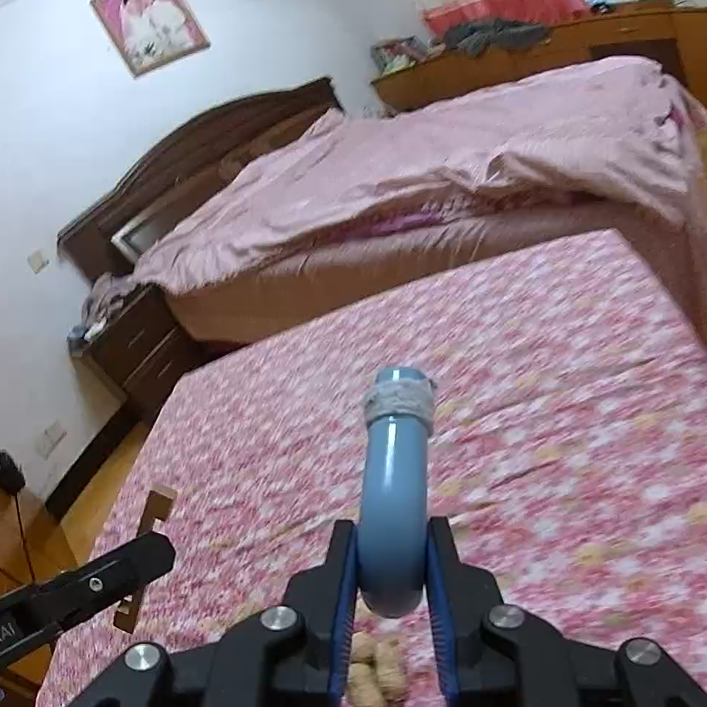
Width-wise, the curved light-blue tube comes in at 1.7 cm.
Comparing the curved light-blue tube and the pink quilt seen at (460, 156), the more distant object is the pink quilt.
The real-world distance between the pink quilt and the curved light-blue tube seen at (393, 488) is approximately 95.7 cm.
